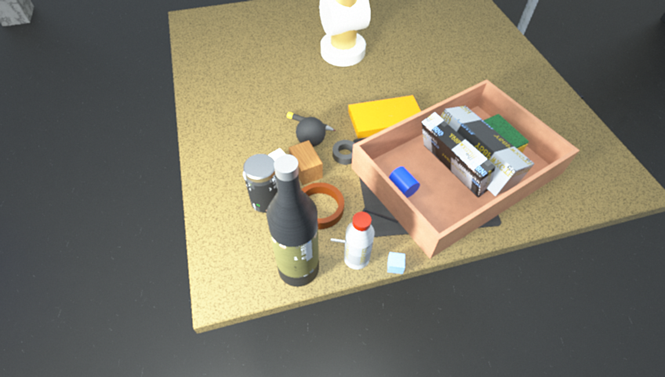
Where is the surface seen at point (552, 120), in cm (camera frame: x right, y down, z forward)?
(53.0, -16.3, 100.3)

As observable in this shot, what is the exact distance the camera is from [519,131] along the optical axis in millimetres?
949

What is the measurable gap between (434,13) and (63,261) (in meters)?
1.607

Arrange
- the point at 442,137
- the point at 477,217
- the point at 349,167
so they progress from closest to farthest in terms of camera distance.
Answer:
the point at 477,217 → the point at 442,137 → the point at 349,167

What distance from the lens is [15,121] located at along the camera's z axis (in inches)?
80.34

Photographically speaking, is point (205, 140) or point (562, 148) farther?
point (205, 140)

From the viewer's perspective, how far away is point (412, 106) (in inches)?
39.02

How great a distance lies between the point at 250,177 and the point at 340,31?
504 mm

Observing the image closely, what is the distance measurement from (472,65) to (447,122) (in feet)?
1.076

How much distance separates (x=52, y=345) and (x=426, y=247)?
1.370 m

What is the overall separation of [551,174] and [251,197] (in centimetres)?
61.3

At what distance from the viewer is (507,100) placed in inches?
36.95

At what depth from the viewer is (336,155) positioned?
90.3 centimetres

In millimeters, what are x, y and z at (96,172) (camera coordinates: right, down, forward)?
(-1054, -72, 1862)

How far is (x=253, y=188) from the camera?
2.515ft

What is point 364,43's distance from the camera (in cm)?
111.6

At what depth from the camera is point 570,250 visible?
166.0 centimetres

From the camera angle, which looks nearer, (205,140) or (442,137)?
(442,137)

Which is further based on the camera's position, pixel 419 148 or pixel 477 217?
pixel 419 148

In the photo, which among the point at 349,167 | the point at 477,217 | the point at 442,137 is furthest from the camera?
the point at 349,167

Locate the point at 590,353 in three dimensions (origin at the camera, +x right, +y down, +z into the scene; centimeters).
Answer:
(88.4, 56.4, 142.9)

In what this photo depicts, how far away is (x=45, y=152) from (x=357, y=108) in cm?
167.8

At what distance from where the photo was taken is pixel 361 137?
3.150 feet
